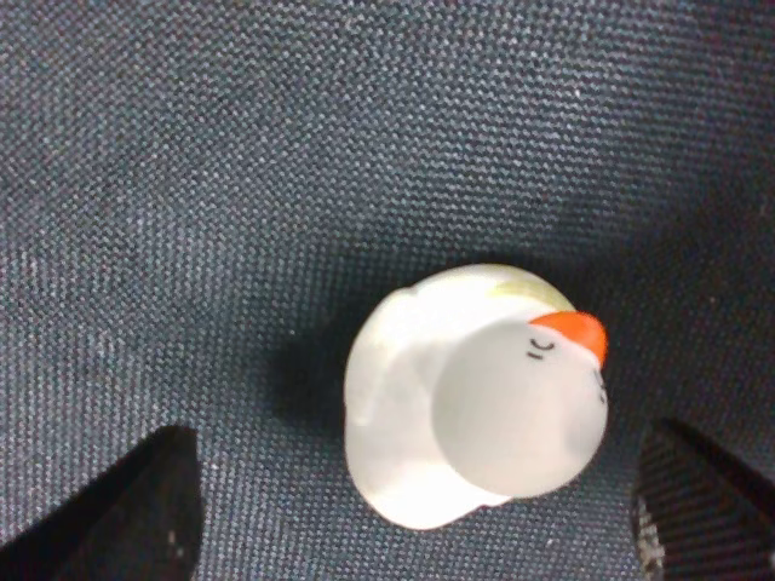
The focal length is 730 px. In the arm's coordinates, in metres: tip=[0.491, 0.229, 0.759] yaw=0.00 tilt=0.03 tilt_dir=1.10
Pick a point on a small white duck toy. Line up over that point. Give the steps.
Small white duck toy: pixel (472, 406)
Spot straight below the gripper: (414, 470)
Offset right in the picture ~ 0.009 m
Offset up in the picture ~ 0.016 m
Picture right, in the arm's axes = (cos(yaw), sin(yaw)) = (cos(0.00), sin(0.00)) = (1.000, 0.000)
Picture up, in the arm's axes = (-sin(yaw), cos(yaw)) = (0.000, 1.000)
Move = offset right * picture right + offset up * picture up = 0.009 * (1.000, 0.000) + 0.016 * (0.000, 1.000) = (0.009, 0.016) m
Target = tip + move = (0.491, 0.229) + (0.009, 0.016) = (0.500, 0.245) m
Length of the move = sqrt(0.009**2 + 0.016**2) = 0.018 m
Lined up before moving (within 0.02 m)? 0.018 < 0.02, so yes
